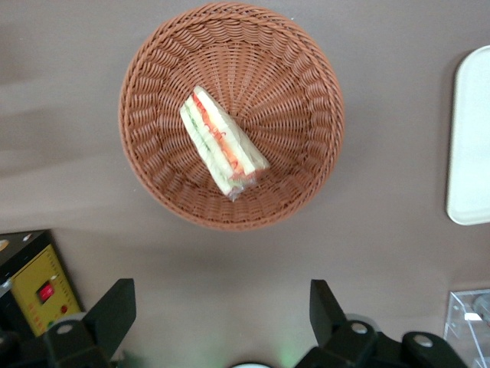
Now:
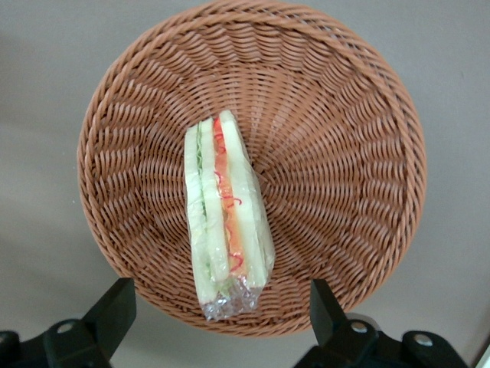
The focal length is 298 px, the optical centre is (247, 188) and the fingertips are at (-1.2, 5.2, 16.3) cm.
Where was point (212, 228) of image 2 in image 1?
[214, 153]
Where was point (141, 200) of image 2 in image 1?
[173, 168]
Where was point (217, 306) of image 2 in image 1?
[234, 193]
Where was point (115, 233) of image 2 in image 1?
[167, 192]
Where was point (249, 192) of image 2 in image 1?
[227, 125]
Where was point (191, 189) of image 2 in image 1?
[196, 141]
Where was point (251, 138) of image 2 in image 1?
[220, 96]
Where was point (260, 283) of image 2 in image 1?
[252, 169]
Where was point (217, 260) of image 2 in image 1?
[225, 169]
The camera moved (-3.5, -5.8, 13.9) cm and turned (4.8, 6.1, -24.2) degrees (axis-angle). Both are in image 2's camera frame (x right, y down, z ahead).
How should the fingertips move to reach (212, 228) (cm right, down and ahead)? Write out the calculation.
In image 1: (214, 153)
Lens distortion: small
Without the rotation = (214, 153) rotated by (-4.8, -6.1, 24.2) degrees = (195, 160)
Parallax in y = 160 − 228 = -68 px
Pixels from centre = 160 − 188 = -28 px
Depth = (focal length × move down − pixels from centre × move ahead) ÷ parallax = (298 × (-5.8) − (-28) × 13.9) ÷ (-68) = (-1728.4 − (-389.2)) ÷ (-68) = -1339.2 ÷ (-68) = 19.7 cm
Right of the camera = (x − centre x) × depth ÷ focal length = (212 − 247) × 19.7 ÷ 298 = -2.3 cm
Down from the camera = (y − centre y) × depth ÷ focal length = (228 − 188) × 19.7 ÷ 298 = 2.6 cm
Offset = (right, down, depth) − fingertips = (-2.3, 2.6, 19.7) − (-1.2, 5.2, 16.3) = (-1.1, -2.6, 3.4) cm
Between the fingers? no
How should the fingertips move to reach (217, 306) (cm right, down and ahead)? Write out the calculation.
In image 1: (234, 193)
Lens distortion: small
Without the rotation = (234, 193) rotated by (-4.8, -6.1, 24.2) degrees = (197, 205)
Parallax in y = 205 − 306 = -101 px
Pixels from centre = 205 − 188 = 17 px
Depth = (focal length × move down − pixels from centre × move ahead) ÷ parallax = (298 × (-5.8) − 17 × 13.9) ÷ (-101) = (-1728.4 − 236.3) ÷ (-101) = -1964.7 ÷ (-101) = 19.5 cm
Right of the camera = (x − centre x) × depth ÷ focal length = (217 − 247) × 19.5 ÷ 298 = -2.0 cm
Down from the camera = (y − centre y) × depth ÷ focal length = (306 − 188) × 19.5 ÷ 298 = 7.7 cm
Offset = (right, down, depth) − fingertips = (-2.0, 7.7, 19.5) − (-1.2, 5.2, 16.3) = (-0.8, 2.5, 3.2) cm
Between the fingers? no
